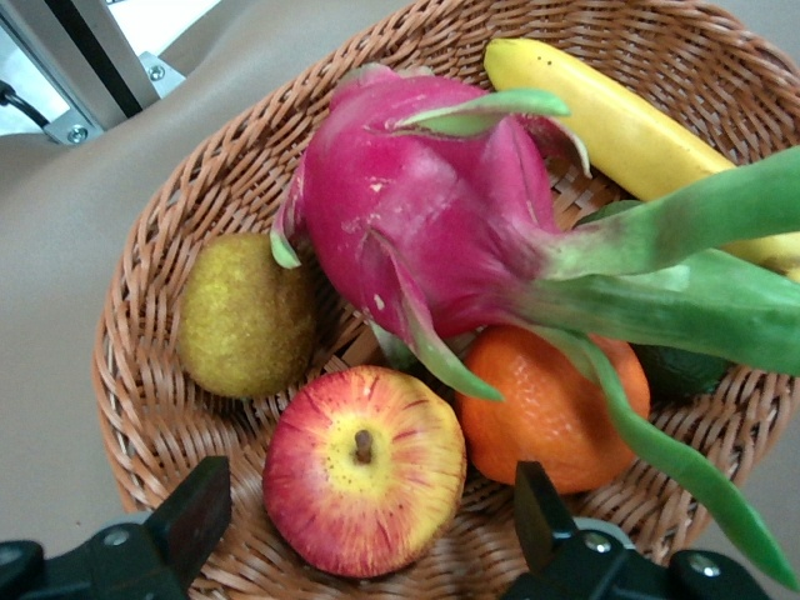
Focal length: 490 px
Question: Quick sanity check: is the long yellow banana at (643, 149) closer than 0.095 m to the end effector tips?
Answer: no

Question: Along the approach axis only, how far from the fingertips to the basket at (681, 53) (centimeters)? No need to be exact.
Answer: Still 10 cm.

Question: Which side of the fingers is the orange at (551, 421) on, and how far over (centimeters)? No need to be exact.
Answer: Probably 6 cm right.

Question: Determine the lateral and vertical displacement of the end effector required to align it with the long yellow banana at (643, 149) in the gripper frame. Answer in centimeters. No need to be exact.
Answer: It's 13 cm right and 13 cm up.

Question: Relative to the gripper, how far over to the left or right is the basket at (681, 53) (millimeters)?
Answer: 154 mm right, approximately.

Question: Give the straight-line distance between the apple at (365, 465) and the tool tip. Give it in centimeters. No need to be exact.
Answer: 1 cm from the fingertips.

